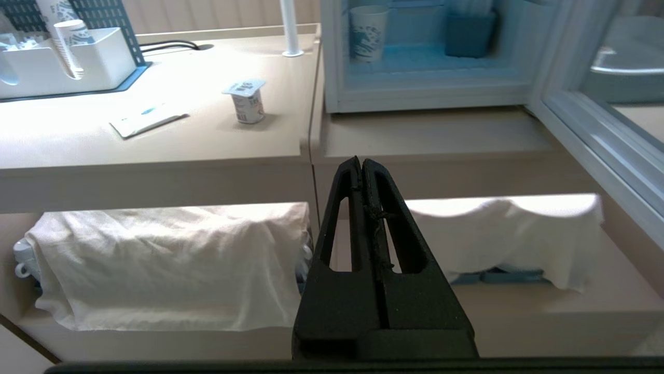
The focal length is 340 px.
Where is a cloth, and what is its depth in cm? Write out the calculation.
Position in the image: (171, 269)
Edge pixels: (41, 274), (296, 266)
Apparent size = sqrt((296 - 41)**2 + (274 - 266)**2) = 255 px
Actual size ~ 66.5 cm
Distance from the camera = focal length * actual size / apparent size = 340 * 66.5 / 255 = 88.7 cm
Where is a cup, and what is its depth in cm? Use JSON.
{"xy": [367, 16], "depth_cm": 60.9}
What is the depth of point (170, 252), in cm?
84.1
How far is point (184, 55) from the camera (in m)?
0.952
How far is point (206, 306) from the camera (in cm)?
87.5
